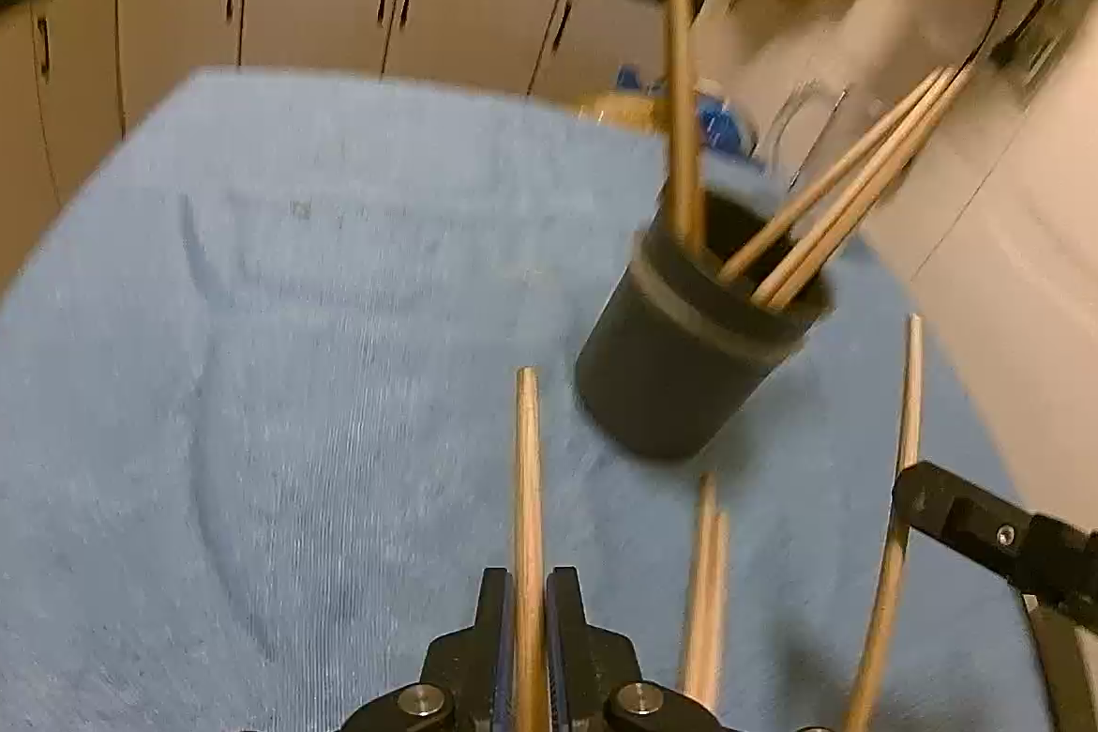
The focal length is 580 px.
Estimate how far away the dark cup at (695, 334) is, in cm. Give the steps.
Physical span ≈ 6.8 cm
Opposite edges: (624, 275), (757, 386)
Span in the image = √((757 − 624)² + (386 − 275)²) = 173 px
Distance from the camera = focal length × physical span ÷ span in the image = 580 × 6.8 ÷ 173 = 22.8 cm
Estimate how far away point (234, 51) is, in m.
1.007
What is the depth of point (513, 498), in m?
0.226
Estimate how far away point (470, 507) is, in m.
0.218
